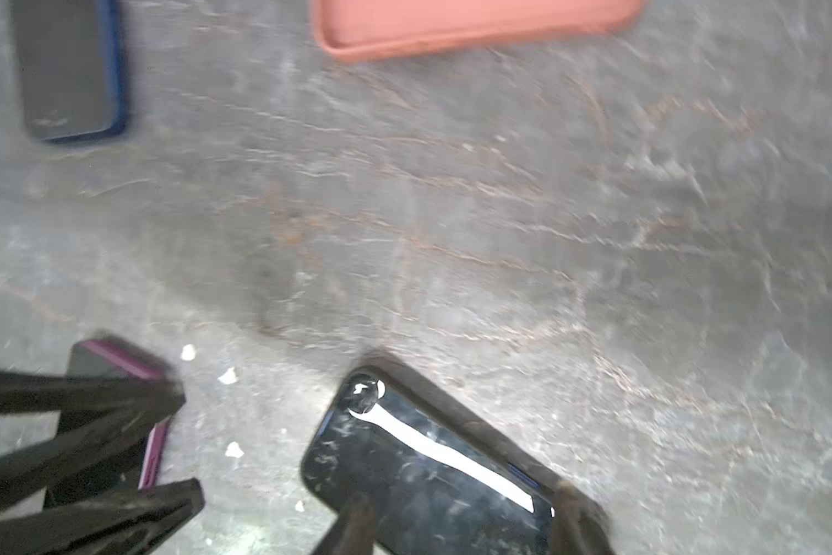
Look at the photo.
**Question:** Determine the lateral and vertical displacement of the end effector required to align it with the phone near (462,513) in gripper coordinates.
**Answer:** You'd move 0.003 m right and 0.083 m down.

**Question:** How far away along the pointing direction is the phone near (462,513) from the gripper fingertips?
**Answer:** Close to 0.060 m.

